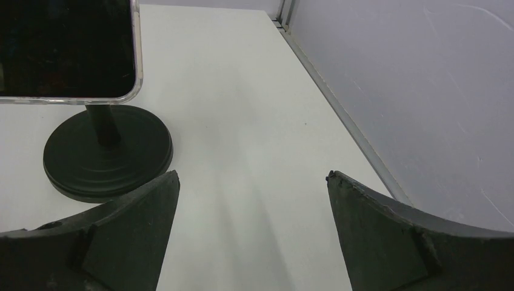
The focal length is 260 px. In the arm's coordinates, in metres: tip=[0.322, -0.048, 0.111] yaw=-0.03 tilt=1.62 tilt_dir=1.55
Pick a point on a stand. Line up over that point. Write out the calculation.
Stand: at (108, 154)
Going straight down, the gripper lands at: (231, 244)
Error right in the picture ≈ -0.121 m
Error up in the picture ≈ 0.069 m
Picture right, in the arm's axes = (cos(yaw), sin(yaw)) = (cos(-0.03), sin(-0.03)) = (1.000, -0.030)
Picture up, in the arm's axes = (-sin(yaw), cos(yaw)) = (0.030, 1.000)
Move = error right × picture right + error up × picture up = -0.121 × (1.000, -0.030) + 0.069 × (0.030, 1.000) = (-0.119, 0.073) m
New position = tip + move = (0.322, -0.048) + (-0.119, 0.073) = (0.203, 0.025) m
Distance to move = √((-0.119)² + 0.073²) = 0.140 m
Lined up before the move (within 0.02 m)? 0.140 ≥ 0.02, so no
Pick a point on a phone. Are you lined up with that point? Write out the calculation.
Phone: at (72, 62)
Going straight down, the gripper lands at: (231, 244)
Error right in the picture ≈ -0.092 m
Error up in the picture ≈ 0.021 m
Picture right, in the arm's axes = (cos(yaw), sin(yaw)) = (cos(-0.03), sin(-0.03)) = (1.000, -0.030)
Picture up, in the arm's axes = (-sin(yaw), cos(yaw)) = (0.030, 1.000)
Move = error right × picture right + error up × picture up = -0.092 × (1.000, -0.030) + 0.021 × (0.030, 1.000) = (-0.091, 0.024) m
New position = tip + move = (0.322, -0.048) + (-0.091, 0.024) = (0.231, -0.024) m
Distance to move = √((-0.091)² + 0.024²) = 0.094 m
Lined up (within 0.02 m)? 0.094 ≥ 0.02, so no
